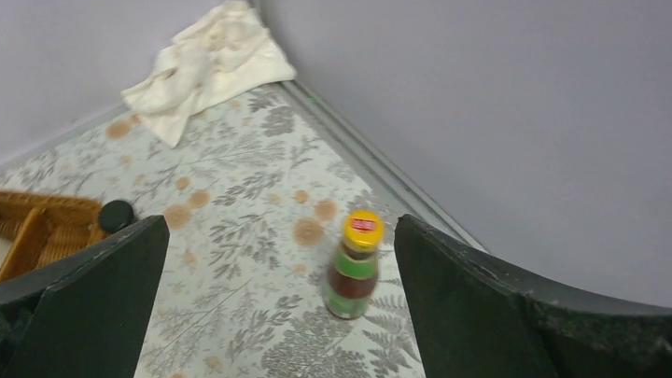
the yellow-capped sauce bottle sideways correction (centimetres; count right as positive)	+6.3
the yellow-capped sauce bottle distance along gripper axis (centimetres)	7.9
